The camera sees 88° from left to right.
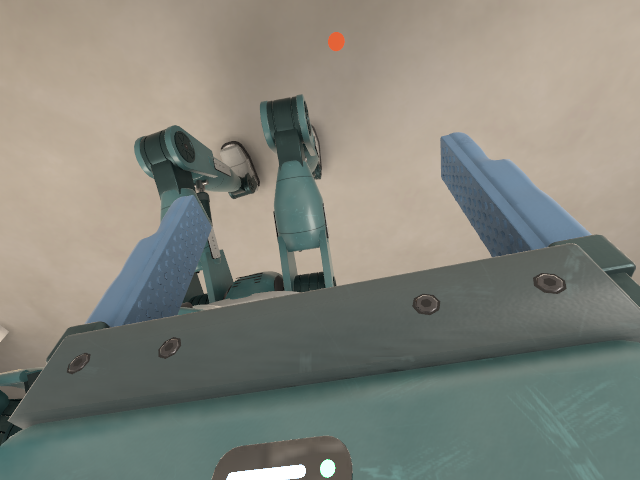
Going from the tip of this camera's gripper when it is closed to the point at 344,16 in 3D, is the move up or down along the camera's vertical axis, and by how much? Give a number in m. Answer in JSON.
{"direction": "up", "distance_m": 0.618}

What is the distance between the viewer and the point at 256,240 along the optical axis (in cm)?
144.3

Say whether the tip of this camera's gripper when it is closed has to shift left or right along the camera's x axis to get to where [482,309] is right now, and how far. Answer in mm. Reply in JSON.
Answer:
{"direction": "right", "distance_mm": 29}

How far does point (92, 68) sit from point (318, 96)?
2.303 ft

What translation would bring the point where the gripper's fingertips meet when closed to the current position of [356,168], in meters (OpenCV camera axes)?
(0.139, -0.244, 1.093)

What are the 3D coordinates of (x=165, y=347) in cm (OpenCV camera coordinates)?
(-3.1, 2.1, 6.6)

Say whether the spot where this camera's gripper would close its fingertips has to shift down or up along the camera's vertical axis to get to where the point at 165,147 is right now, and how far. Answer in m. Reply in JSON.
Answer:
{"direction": "up", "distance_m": 0.178}

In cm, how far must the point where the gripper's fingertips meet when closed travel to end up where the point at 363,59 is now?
102.9

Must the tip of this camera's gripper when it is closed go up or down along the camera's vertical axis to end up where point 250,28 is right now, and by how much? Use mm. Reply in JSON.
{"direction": "up", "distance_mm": 592}

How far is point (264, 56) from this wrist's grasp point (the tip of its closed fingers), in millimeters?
1026

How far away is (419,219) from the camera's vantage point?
139.2cm

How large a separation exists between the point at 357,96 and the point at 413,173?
36.4 centimetres

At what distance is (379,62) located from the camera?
3.368 feet

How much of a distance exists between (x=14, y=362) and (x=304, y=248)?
229.6cm

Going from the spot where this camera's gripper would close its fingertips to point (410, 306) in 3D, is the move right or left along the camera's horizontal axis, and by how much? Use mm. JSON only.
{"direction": "right", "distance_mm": 18}

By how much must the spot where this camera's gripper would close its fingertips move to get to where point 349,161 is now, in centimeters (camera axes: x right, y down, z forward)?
(11.1, -26.6, 107.5)

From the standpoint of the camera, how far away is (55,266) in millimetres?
1512

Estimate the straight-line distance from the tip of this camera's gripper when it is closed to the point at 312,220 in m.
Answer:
0.540

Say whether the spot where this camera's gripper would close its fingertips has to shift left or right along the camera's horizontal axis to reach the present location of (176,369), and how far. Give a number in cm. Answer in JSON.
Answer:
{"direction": "left", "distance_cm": 2.5}

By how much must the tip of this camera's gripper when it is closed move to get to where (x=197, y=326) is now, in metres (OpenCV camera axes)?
(-0.024, 0.043, -0.082)
